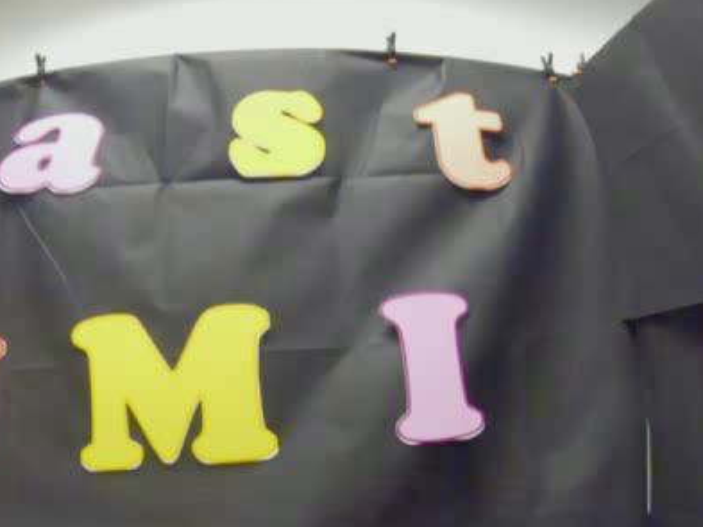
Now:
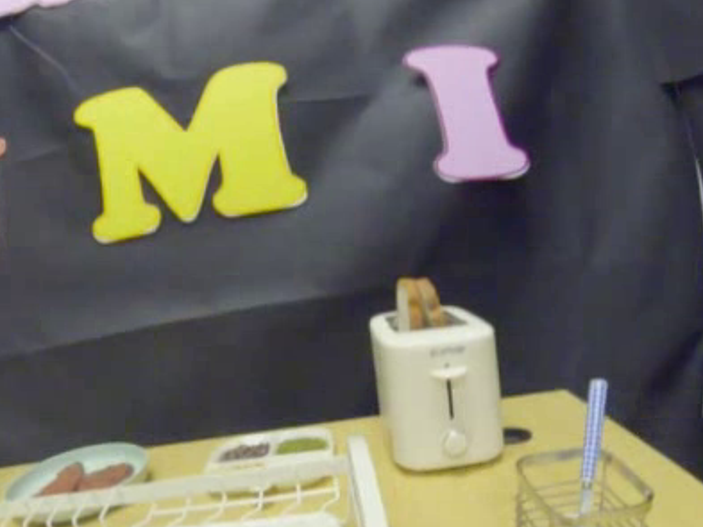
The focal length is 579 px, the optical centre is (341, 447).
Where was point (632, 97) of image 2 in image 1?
[593, 338]
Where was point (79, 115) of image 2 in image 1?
[76, 334]
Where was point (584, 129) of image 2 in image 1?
[542, 377]
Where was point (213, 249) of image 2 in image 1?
[189, 493]
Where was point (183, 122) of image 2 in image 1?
[170, 361]
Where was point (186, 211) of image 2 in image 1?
[167, 453]
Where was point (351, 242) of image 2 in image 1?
[314, 500]
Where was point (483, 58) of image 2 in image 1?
[454, 306]
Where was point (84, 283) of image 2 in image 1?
[69, 504]
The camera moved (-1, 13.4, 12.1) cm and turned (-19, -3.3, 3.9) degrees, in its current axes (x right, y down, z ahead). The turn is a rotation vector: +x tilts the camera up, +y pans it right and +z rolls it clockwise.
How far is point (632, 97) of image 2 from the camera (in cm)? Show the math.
Match in image 1: (593, 338)
Lens distortion: too large to triangulate
Depth ≈ 75.4 cm
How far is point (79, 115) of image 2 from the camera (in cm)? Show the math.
Match in image 1: (76, 334)
Lens distortion: too large to triangulate
Depth ≈ 71.7 cm
